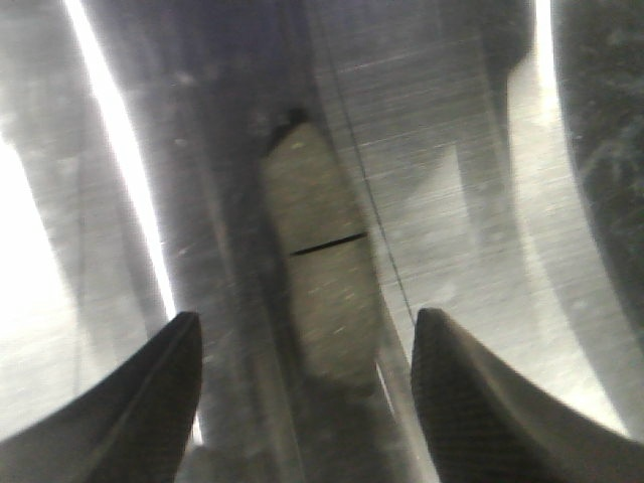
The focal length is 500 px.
Question: How far off is the spot at [576, 432] from whoever took this picture? Use metres.
Answer: 0.072

Question: how far away is the spot at [314, 350] from the spot at [21, 446]
Use metres.
Answer: 0.145

Question: I'd like the distance from the camera to the spot at [21, 446]. Use metres.
Answer: 0.066

Question: Which has the larger distance to the camera, the spot at [45, 433] or the spot at [314, 350]?
Answer: spot at [314, 350]

Question: Taking the spot at [163, 346] as the closer one, how much farther is the spot at [496, 307]? Use metres.
Answer: 0.117

Question: Tell me the distance between the spot at [533, 362] and the spot at [163, 346]. Use metres.
Answer: 0.174

